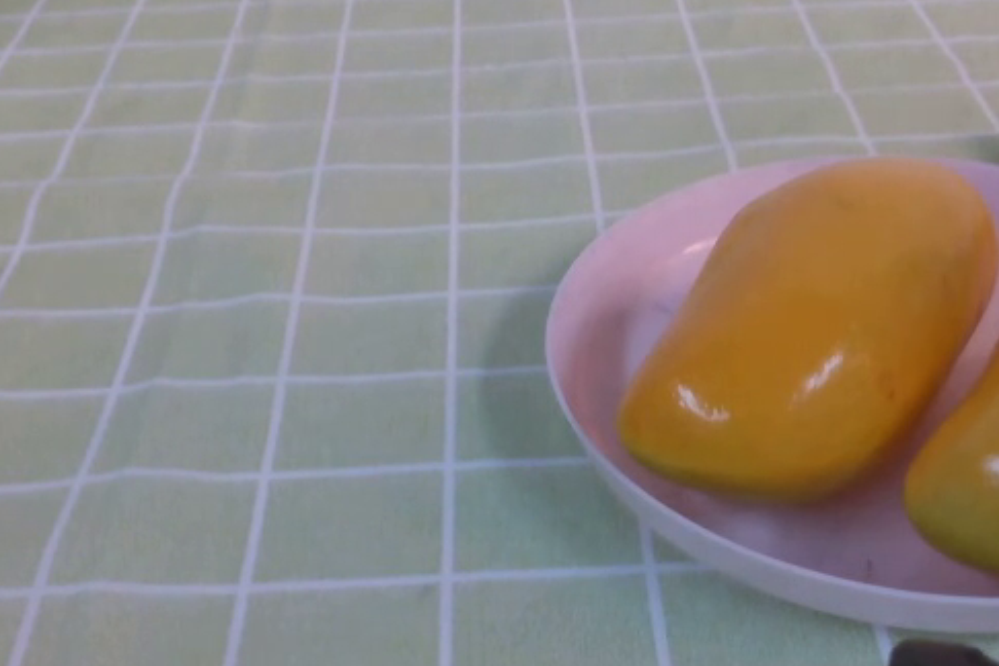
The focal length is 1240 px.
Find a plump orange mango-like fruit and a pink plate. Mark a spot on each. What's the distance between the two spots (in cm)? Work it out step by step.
Plump orange mango-like fruit: pixel (827, 319), depth ~ 27.8 cm
Pink plate: pixel (849, 558), depth ~ 29.1 cm
Difference in the image plane ~ 5.5 cm
Depth difference = 29.1 - 27.8 = 1.3 cm
Straight-line distance = sqrt(difference in the image plane**2 + depth difference**2) = sqrt(5.5**2 + 1.3**2) = 5.7 cm
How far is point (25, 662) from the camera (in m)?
0.285
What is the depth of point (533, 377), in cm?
35.4
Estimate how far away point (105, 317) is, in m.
0.387
